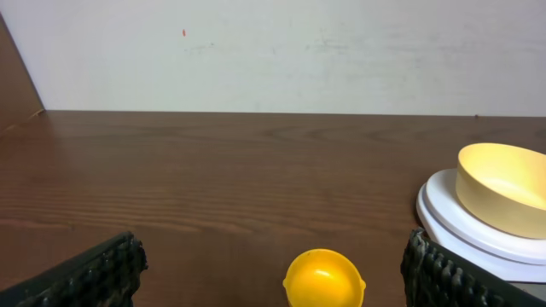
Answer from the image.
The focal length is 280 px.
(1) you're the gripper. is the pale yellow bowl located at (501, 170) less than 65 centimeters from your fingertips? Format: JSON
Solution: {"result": true}
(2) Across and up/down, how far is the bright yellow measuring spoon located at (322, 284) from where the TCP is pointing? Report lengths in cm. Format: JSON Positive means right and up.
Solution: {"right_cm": 4.4, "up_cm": -14.6}
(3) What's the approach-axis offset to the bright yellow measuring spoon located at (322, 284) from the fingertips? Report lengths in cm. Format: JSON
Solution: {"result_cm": 10.3}
